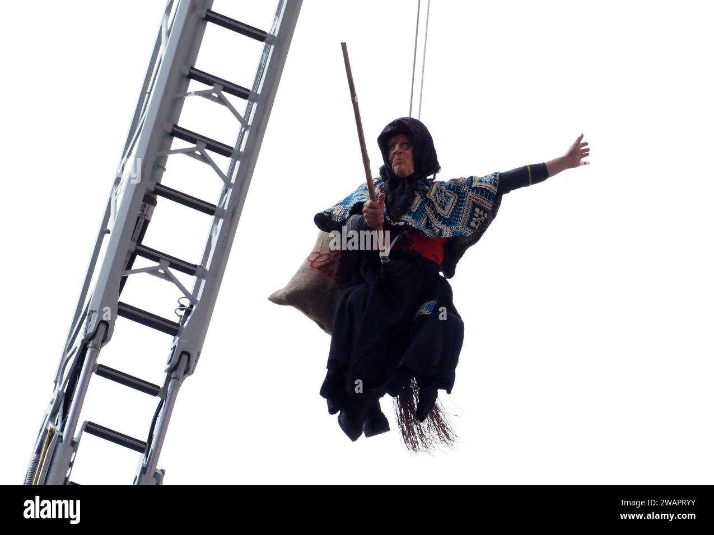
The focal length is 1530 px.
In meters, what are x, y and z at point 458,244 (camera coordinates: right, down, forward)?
(0.43, -0.10, 6.41)

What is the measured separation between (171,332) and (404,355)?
1.09 metres

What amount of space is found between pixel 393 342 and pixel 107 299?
1.21m

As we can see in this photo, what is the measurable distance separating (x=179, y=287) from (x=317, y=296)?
1.96ft

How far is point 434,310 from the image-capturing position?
240 inches

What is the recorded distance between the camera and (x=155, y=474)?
6267 mm

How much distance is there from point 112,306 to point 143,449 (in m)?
0.61

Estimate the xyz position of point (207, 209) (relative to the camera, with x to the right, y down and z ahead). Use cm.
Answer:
(-64, -25, 654)

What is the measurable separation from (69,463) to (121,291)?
0.77 m

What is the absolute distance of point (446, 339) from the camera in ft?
19.6

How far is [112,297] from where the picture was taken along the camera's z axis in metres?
6.33

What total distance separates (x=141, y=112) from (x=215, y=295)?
0.88m

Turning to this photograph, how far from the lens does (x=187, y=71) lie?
6.49 meters

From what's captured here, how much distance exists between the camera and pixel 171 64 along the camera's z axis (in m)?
6.42

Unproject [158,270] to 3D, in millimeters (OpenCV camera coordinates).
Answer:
(-840, 11, 6455)

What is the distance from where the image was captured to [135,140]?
6.58 meters

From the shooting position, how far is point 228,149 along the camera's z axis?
654 centimetres

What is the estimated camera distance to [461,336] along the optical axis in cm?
606
